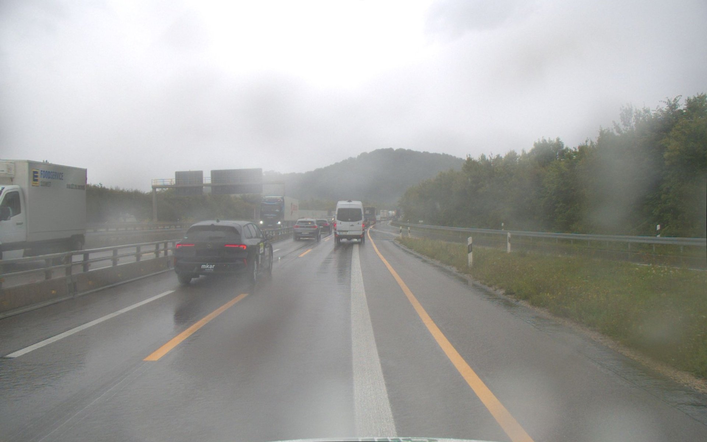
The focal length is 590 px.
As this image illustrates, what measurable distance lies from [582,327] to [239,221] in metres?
7.18

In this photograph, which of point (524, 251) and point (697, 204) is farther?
point (697, 204)

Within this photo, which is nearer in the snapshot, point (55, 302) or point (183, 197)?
point (55, 302)

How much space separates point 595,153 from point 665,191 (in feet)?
29.6

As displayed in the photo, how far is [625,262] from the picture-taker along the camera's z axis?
18.7 m

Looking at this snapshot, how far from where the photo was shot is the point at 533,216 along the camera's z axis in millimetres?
50754

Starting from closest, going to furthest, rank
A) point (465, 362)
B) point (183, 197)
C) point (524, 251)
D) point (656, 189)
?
point (465, 362) < point (183, 197) < point (524, 251) < point (656, 189)

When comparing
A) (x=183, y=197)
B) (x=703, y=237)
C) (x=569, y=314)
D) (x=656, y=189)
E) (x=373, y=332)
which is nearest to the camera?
(x=373, y=332)

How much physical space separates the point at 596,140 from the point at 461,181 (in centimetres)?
2714

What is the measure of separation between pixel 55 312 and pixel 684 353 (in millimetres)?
9497

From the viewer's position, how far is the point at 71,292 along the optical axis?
1122 cm

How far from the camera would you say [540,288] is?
11.8m

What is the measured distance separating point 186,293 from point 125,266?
2.25 m

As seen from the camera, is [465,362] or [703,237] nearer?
[465,362]

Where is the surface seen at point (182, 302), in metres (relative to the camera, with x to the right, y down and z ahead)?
(-3.69, 1.70, 12.39)

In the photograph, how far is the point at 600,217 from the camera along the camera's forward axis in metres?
39.8

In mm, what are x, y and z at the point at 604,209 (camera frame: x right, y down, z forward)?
(16236, -488, 39293)

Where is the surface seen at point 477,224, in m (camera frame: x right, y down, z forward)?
(12.90, 0.78, 65.13)

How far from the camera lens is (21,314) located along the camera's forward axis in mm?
9197

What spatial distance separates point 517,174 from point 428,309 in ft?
151

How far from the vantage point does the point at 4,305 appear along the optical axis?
8947 mm

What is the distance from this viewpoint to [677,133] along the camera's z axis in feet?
105

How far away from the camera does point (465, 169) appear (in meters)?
71.6
